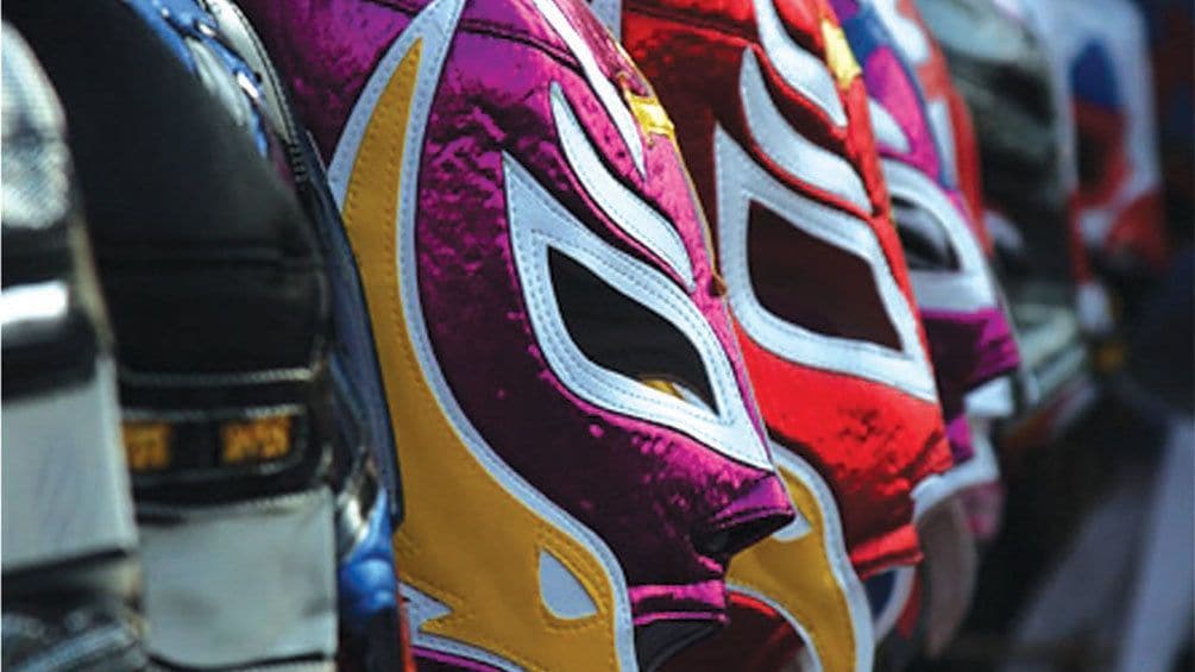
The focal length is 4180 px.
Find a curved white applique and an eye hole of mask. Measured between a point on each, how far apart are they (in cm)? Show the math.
Curved white applique: at (640, 288), depth ≈ 113.1 cm
Eye hole of mask: at (626, 331), depth ≈ 113.2 cm
Offset in the image plane ≈ 1.2 cm
Depth offset = 113.2 - 113.1 = 0.1 cm
Total distance = sqrt(offset in the image plane^2 + depth offset^2) = sqrt(1.2^2 + 0.1^2) = 1.2 cm
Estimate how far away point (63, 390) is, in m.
0.877
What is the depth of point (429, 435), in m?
1.122
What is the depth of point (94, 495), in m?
0.880
